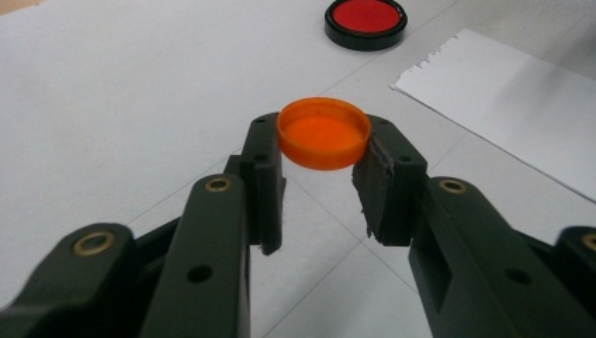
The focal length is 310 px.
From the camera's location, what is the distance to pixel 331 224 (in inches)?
6.39

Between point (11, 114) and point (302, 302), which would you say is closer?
point (302, 302)

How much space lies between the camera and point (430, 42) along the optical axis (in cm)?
25.4

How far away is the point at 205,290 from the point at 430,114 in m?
0.197

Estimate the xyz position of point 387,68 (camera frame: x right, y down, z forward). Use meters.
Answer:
(0.069, -0.078, 0.236)

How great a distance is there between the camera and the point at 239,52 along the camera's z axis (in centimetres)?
25.3

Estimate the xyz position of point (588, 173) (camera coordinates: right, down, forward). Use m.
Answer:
(0.168, 0.003, 0.176)

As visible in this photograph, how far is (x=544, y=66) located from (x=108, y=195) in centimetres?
31.8

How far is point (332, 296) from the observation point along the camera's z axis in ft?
0.464

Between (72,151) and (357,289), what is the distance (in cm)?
19.3

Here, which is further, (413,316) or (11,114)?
(11,114)

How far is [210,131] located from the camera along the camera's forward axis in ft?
0.665

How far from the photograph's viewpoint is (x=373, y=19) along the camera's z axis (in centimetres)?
25.5

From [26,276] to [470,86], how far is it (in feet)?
0.956

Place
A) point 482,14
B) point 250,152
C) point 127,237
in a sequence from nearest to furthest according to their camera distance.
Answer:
point 127,237 → point 250,152 → point 482,14

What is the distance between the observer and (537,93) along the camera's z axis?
0.215m

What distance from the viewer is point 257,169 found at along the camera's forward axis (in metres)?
0.081

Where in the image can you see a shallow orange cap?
(324, 133)
